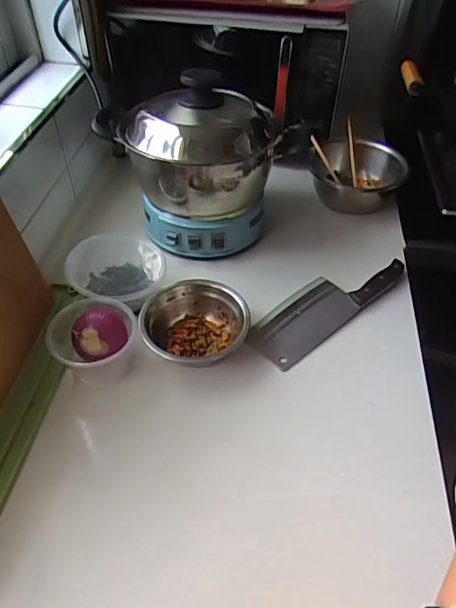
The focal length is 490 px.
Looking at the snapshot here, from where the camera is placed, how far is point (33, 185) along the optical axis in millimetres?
1043

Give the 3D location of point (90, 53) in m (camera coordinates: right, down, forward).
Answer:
(-0.257, -0.469, 0.921)

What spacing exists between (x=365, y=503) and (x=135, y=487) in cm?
26.8

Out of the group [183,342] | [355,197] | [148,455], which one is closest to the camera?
[148,455]

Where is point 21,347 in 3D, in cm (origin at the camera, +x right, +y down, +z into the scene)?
(-28.0, 5.9, 66.5)

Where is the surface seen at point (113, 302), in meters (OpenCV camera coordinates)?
(-0.159, -0.002, 0.683)

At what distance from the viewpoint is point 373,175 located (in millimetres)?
1001

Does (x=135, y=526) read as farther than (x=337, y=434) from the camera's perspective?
No

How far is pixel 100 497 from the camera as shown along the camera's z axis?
0.573 metres

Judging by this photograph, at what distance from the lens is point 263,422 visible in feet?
2.079

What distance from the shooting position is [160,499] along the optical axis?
57.2 centimetres

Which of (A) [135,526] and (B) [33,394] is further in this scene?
(B) [33,394]

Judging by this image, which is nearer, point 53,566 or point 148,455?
point 53,566

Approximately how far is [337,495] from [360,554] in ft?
0.213

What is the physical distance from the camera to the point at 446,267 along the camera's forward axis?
90.5cm

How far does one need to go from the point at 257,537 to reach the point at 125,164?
29.66 inches

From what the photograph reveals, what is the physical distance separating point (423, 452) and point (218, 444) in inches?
9.81

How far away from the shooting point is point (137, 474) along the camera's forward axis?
1.944 ft

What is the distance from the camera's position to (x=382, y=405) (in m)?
0.646

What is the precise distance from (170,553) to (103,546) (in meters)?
0.075

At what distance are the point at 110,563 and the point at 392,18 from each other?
117.7cm

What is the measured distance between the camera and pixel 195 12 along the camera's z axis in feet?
2.904

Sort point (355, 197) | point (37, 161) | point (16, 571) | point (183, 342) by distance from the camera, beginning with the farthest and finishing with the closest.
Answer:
point (37, 161) > point (355, 197) > point (183, 342) > point (16, 571)
